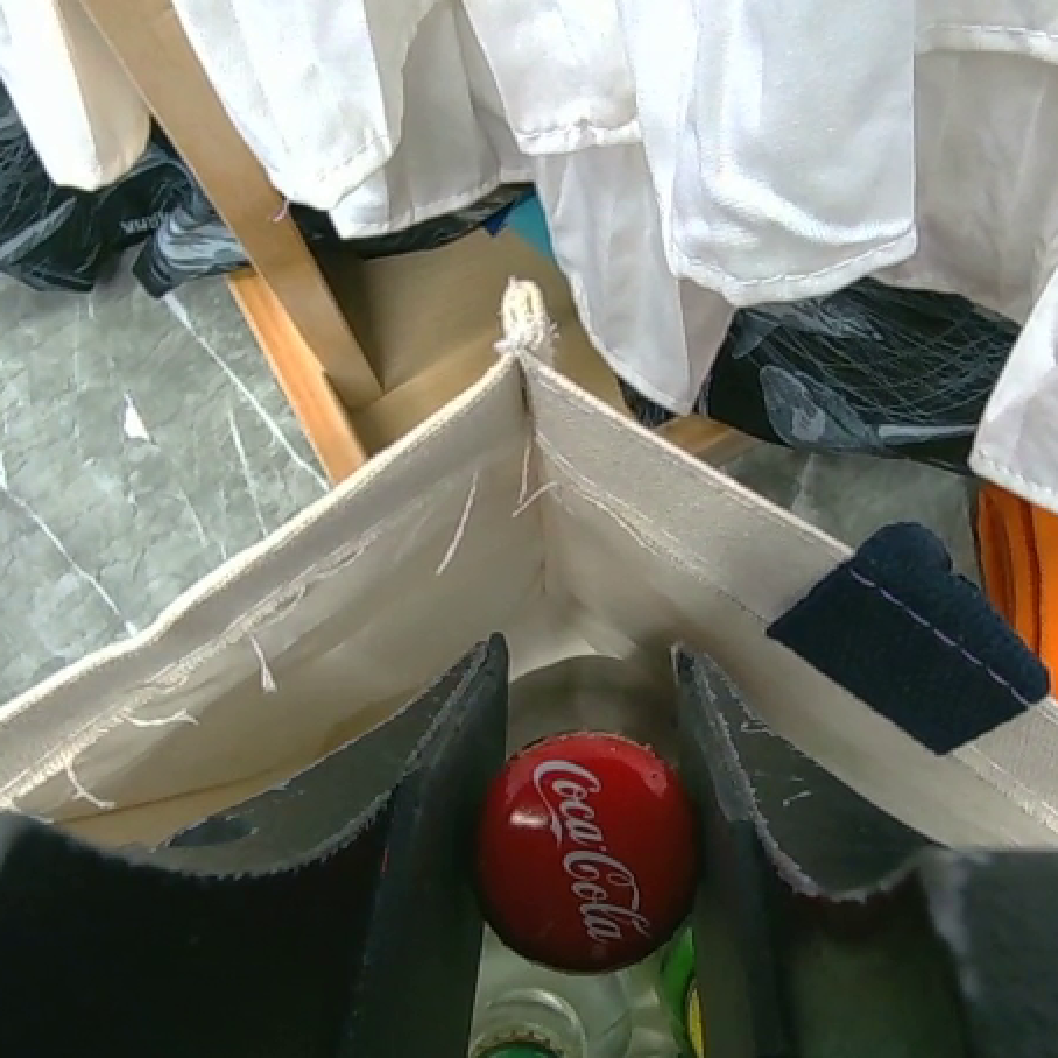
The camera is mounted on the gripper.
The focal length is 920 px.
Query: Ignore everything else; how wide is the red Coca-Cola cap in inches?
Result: 1.0in
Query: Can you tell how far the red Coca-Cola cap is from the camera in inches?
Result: 4.1in
